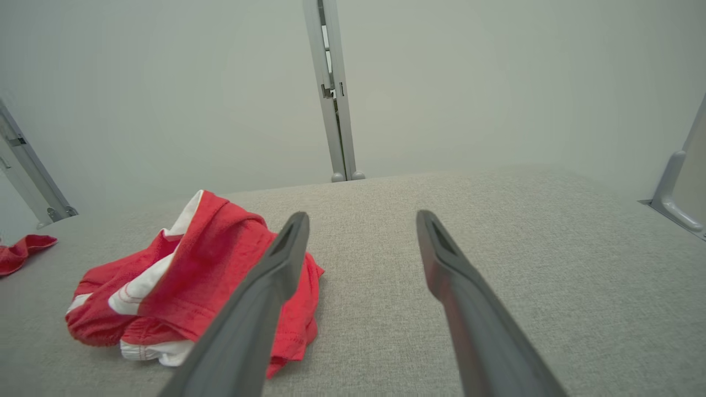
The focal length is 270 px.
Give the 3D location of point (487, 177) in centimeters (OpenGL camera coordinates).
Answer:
(21.8, 3.4, -44.3)

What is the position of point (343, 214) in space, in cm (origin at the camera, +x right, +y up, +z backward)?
(-1.3, -2.2, -38.3)

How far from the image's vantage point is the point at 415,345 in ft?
0.694

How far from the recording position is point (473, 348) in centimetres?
6.2

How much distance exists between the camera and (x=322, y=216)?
0.381 m

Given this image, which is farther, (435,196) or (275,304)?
(435,196)

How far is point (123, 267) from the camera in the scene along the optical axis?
23.5 centimetres

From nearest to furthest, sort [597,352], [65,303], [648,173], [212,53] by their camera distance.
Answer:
[597,352] → [65,303] → [212,53] → [648,173]

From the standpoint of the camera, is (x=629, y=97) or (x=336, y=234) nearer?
(x=336, y=234)

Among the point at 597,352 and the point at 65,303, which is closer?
the point at 597,352

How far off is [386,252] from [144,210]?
1.505 feet

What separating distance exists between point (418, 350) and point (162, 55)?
0.895 m

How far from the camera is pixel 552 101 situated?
70.7 cm

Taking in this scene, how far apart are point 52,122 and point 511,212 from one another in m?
1.236

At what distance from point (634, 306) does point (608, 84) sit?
0.727 m

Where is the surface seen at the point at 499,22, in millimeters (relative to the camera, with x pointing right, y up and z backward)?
(347, 418, -635)

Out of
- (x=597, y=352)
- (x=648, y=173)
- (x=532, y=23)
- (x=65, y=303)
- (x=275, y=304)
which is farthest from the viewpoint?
(x=648, y=173)

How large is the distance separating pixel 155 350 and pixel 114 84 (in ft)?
2.810

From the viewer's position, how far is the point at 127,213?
0.490 metres

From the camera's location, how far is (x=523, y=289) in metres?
0.243

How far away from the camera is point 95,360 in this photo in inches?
9.06

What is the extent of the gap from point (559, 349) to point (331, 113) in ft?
2.308

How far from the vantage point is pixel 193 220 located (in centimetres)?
19.5
